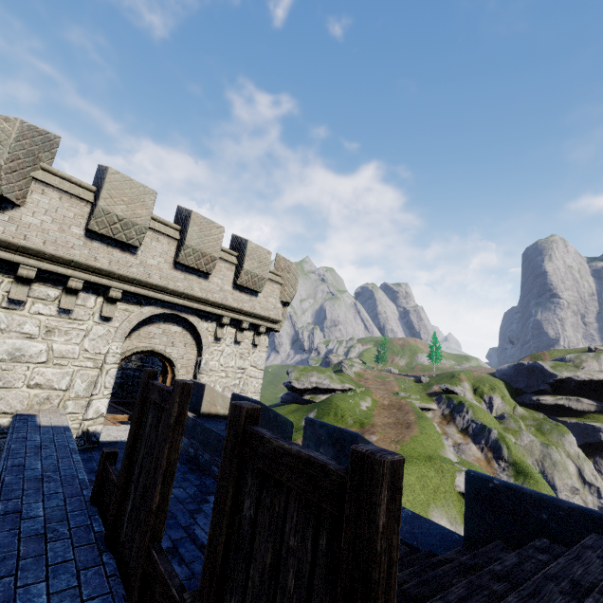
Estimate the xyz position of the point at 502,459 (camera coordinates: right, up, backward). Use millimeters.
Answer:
(26143, -20601, -39558)

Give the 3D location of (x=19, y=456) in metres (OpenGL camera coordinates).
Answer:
(-4.43, -2.44, -4.76)

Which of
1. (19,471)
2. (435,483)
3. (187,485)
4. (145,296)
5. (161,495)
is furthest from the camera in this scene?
(435,483)

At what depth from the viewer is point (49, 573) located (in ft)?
8.39

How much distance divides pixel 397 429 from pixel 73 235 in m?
42.9

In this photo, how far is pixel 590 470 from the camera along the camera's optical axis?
4515 cm

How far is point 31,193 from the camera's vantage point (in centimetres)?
737

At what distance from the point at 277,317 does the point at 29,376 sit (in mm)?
8565

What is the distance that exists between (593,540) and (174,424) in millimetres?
3283

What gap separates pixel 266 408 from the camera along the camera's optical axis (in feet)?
24.2

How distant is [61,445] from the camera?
18.0 ft

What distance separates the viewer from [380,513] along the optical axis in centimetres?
100

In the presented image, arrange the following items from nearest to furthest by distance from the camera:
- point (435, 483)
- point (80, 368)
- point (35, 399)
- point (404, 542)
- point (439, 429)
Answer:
point (404, 542)
point (35, 399)
point (80, 368)
point (435, 483)
point (439, 429)

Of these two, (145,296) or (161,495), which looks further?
(145,296)

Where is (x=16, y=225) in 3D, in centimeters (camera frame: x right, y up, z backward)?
(-671, 179, -714)

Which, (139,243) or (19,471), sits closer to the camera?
(19,471)

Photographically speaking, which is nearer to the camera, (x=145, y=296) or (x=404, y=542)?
(x=404, y=542)

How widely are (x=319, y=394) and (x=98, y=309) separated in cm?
5332

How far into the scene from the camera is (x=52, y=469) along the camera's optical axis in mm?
4467

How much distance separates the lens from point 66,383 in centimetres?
820

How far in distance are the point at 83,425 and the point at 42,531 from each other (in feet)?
20.8

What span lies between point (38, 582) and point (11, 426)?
5.39 m

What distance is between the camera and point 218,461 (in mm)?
7432
